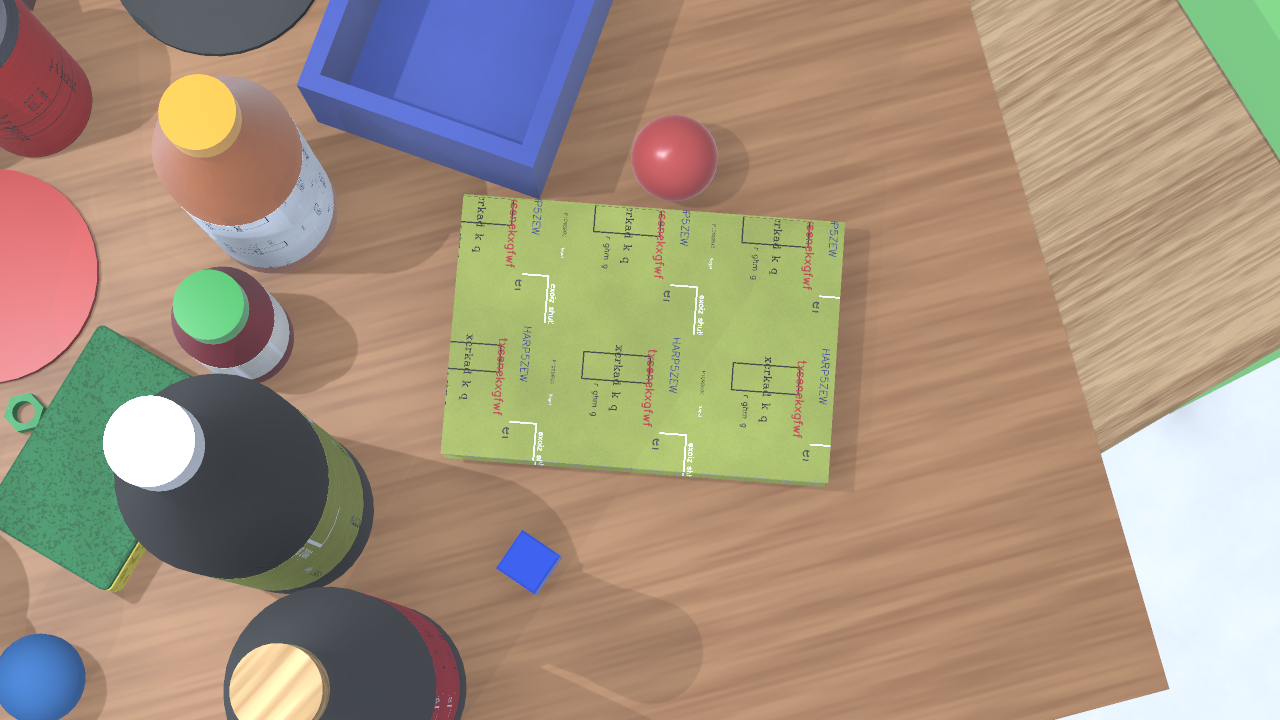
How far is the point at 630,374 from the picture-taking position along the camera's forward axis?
3.371 feet

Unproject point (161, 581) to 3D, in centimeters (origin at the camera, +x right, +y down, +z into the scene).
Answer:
(-21.8, 10.1, 103.5)

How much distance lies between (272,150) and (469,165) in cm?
14.2

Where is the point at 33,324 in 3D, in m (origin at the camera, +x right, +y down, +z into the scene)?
(-0.279, -0.016, 1.048)

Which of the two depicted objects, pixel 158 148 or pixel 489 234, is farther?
pixel 489 234

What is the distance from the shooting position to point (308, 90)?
100.2cm

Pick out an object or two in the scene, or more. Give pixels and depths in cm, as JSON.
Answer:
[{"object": "bottle", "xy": [243, 172], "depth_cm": 90.8}, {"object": "book", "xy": [644, 340], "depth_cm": 103.0}]

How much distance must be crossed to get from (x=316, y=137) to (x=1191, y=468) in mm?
863

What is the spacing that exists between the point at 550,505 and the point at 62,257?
254mm

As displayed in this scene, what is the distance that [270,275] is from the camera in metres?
1.055

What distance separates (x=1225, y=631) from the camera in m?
1.675

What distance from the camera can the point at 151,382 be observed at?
1018mm

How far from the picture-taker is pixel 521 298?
1032 millimetres

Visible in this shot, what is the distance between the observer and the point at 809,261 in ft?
3.395

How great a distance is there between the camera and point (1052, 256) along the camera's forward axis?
1056 mm

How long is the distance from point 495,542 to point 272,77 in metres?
0.243

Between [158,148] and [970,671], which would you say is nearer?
[158,148]

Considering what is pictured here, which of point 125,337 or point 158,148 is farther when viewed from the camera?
point 125,337
